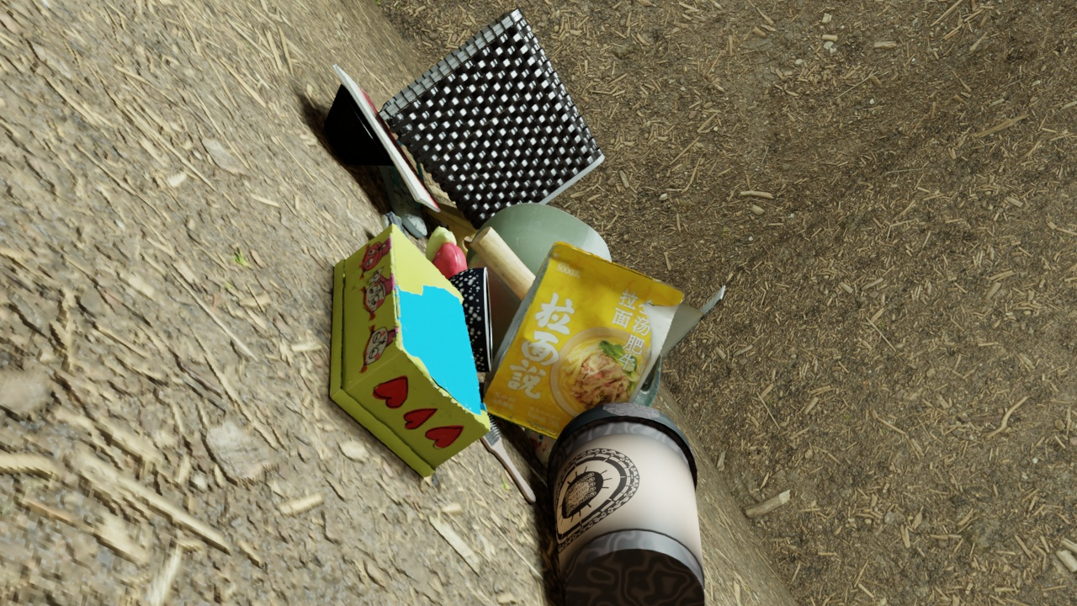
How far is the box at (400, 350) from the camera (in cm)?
69.1
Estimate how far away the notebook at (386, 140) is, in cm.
107.8
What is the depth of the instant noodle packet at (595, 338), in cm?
89.1
